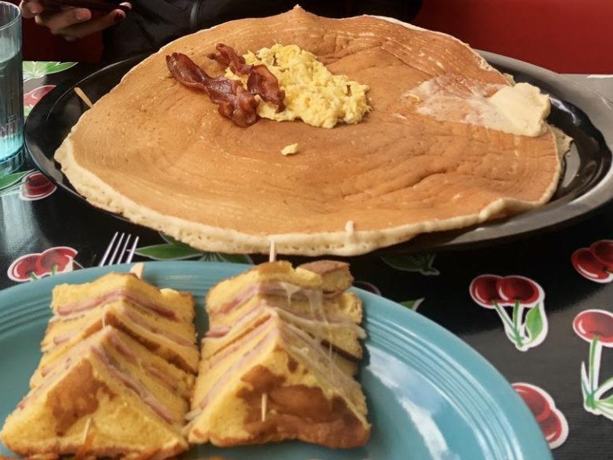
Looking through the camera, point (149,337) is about 0.729 metres away.
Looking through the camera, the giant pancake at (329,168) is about 0.920 metres away.
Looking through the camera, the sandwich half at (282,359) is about 0.693 metres away.
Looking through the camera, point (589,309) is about 0.807 metres away.
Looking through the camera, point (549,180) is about 0.900 metres away.
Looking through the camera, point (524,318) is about 0.799 metres away.
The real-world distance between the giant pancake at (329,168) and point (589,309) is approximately 0.234 metres.
